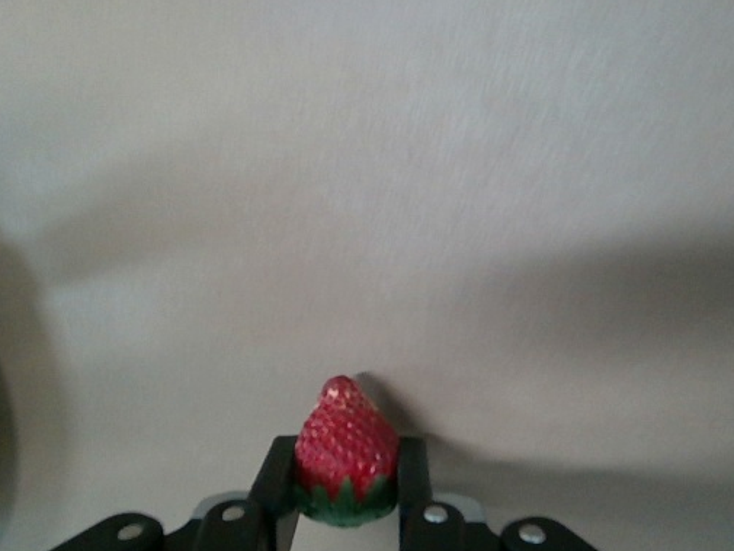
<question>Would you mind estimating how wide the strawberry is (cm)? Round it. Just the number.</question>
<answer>3</answer>
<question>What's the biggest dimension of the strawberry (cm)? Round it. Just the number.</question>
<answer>4</answer>
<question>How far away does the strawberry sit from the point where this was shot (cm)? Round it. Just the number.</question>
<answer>14</answer>
